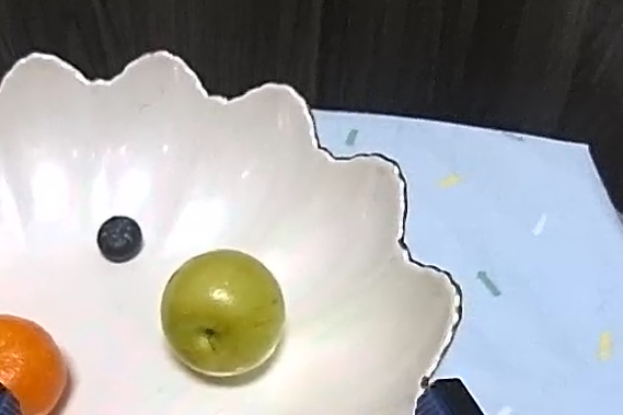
**Let's figure out how wide the green apple at pixel [221, 313] is. Roughly is fine.**
5 cm

**How much distance separates the camera from the green apple at pixel [221, 313]? Roughly is fine.**
24 cm

